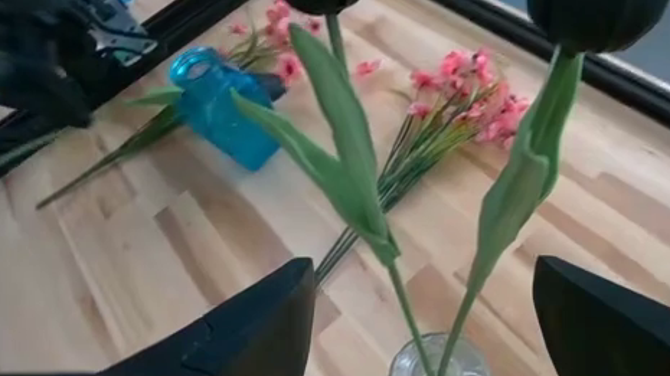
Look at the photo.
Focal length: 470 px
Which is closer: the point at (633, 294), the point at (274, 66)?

The point at (633, 294) is closer to the camera.

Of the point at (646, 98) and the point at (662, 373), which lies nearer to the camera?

Going with the point at (662, 373).

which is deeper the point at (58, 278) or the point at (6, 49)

The point at (58, 278), I'd say.

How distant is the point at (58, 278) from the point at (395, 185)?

0.361 metres

